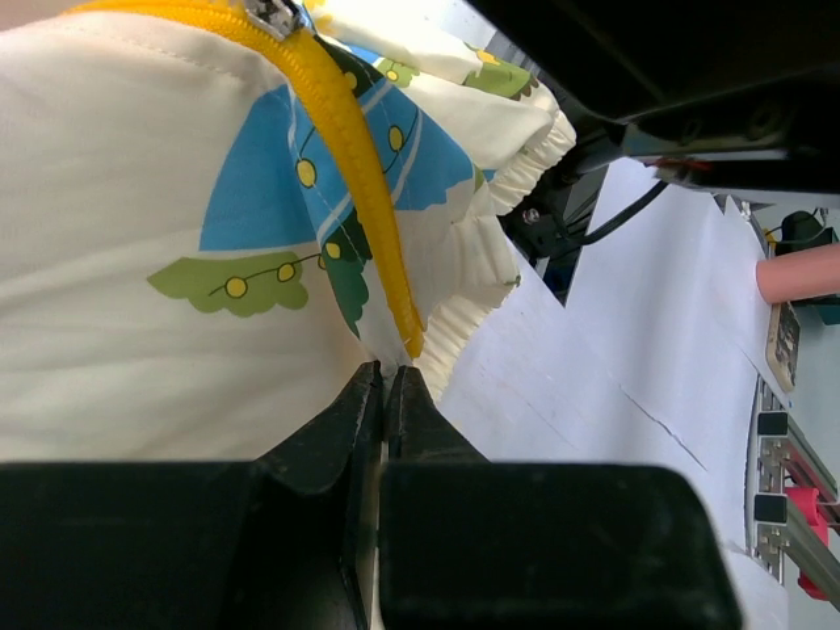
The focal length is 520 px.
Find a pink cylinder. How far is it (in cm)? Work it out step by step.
Pixel: (806, 274)
Edge pixels: (796, 252), (804, 298)
Span in pixels = sqrt((804 - 796)^2 + (298 - 252)^2) = 47 px
Real span ≈ 6.4 cm
Distance from the camera = focal length * real span / span in pixels = 520 * 6.4 / 47 = 70.8 cm
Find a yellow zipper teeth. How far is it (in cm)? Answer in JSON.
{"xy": [319, 84], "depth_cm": 11.8}
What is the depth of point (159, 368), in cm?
14.2
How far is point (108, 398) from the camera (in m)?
0.14
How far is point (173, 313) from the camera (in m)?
0.14
